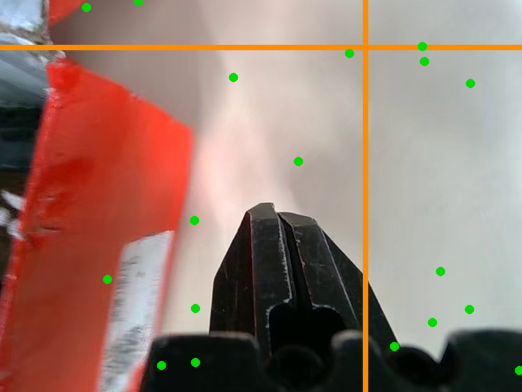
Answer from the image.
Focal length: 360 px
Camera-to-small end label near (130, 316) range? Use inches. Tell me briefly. 5.0 in or so.
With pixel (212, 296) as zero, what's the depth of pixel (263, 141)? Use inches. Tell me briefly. 2.9 in farther.
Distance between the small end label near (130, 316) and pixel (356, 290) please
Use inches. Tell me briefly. ~3.7 in
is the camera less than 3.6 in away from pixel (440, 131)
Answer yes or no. No
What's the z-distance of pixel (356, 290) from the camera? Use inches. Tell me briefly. Around 2.6 in.
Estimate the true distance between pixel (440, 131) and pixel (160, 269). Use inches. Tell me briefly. Just about 4.6 in.
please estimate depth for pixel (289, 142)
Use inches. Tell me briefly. Estimated at 5.5 in.
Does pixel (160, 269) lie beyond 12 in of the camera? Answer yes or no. No
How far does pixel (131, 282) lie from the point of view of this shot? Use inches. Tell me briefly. Roughly 4.9 in from the viewpoint.
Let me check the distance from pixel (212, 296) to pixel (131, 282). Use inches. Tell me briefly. Estimated: 2.7 in.
